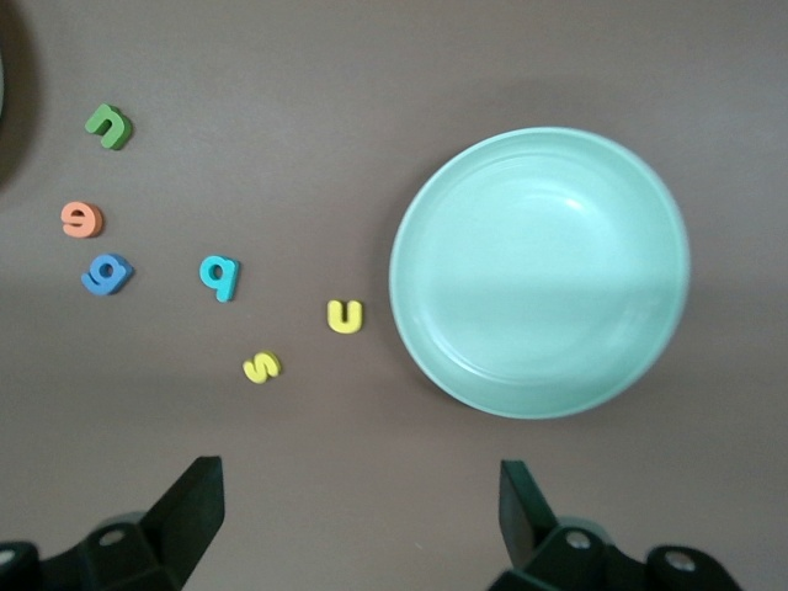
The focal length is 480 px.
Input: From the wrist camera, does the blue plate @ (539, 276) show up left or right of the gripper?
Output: right
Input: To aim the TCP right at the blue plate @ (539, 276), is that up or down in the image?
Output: up
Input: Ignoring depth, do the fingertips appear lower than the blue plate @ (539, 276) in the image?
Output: yes
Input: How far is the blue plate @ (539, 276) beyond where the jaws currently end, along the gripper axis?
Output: approximately 18.4cm
